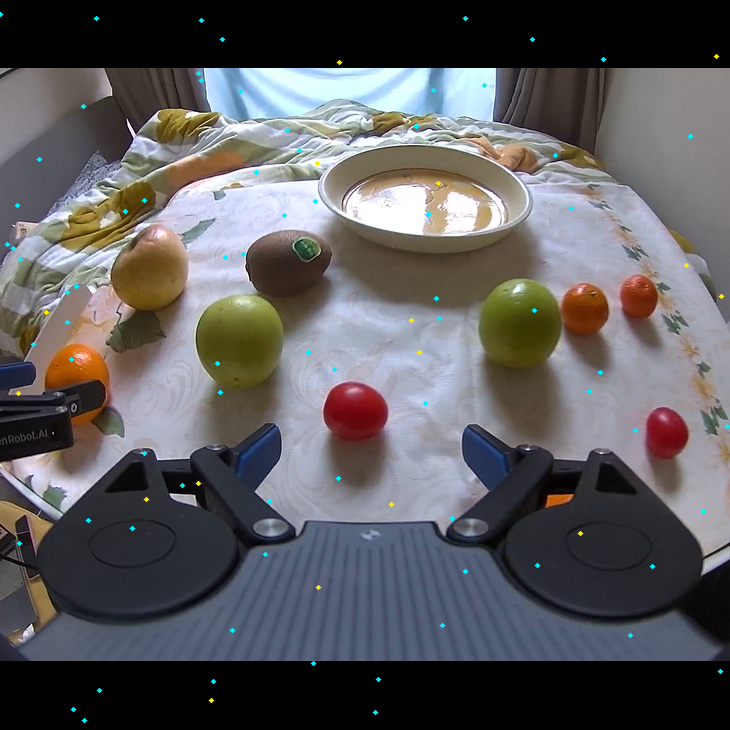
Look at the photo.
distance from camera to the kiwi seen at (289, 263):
8.7 in
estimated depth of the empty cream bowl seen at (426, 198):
12.3 in
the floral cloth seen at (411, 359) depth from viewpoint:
8.2 in
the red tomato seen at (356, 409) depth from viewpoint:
6.5 in
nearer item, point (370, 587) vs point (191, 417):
point (370, 587)
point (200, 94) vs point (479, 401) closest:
point (479, 401)
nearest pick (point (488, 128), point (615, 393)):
point (615, 393)
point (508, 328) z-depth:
6.9 in
